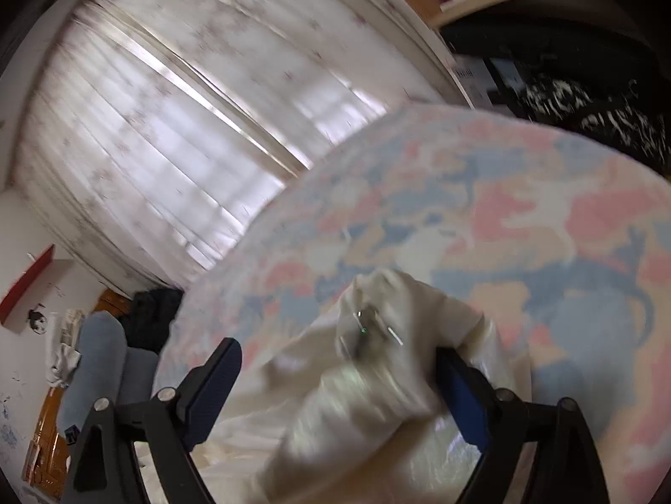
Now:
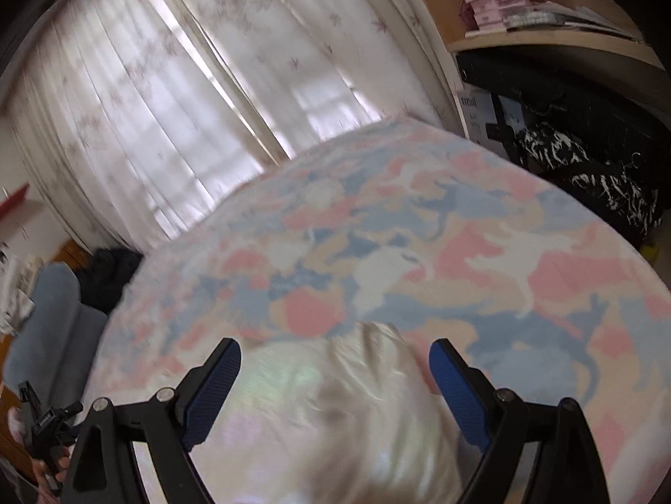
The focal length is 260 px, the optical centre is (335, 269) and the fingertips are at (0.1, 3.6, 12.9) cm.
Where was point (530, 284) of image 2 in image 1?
[568, 231]
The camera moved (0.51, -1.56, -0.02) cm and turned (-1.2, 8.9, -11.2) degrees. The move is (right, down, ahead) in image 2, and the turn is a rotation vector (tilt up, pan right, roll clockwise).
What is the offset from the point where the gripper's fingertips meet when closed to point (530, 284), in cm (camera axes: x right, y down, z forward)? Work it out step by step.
Match in image 1: (568, 231)
Lens distortion: too large to triangulate
Depth by eye ≈ 22.3 cm
Right of the camera ≈ 21.2 cm
Down from the camera ≈ 1.7 cm
Offset = (right, down, depth) - fingertips = (21.2, 1.7, 22.3) - (0.1, 3.6, 12.9) = (21.1, -1.9, 9.4) cm
Would closing now pinch that exact spot? no
